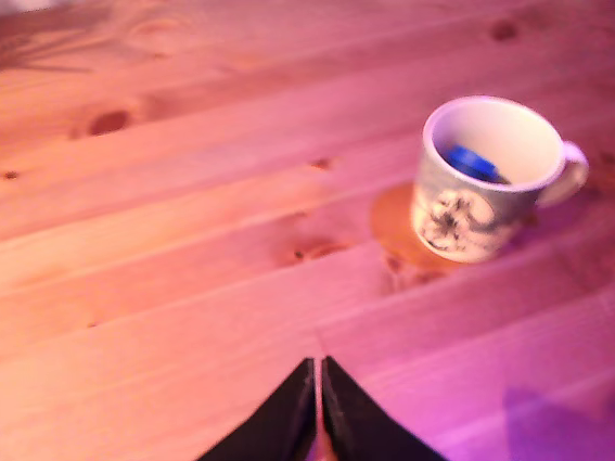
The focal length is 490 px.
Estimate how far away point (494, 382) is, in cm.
29.9
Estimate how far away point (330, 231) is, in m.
0.36
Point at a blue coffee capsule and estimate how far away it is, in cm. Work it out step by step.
Location: (463, 159)
Endpoints: (449, 153), (507, 181)
Apparent size = sqrt((507 - 449)**2 + (181 - 153)**2) = 64 px
True size ~ 4.8 cm
Distance = focal length * true size / apparent size = 490 * 4.8 / 64 = 36.8 cm
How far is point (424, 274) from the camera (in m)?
0.34
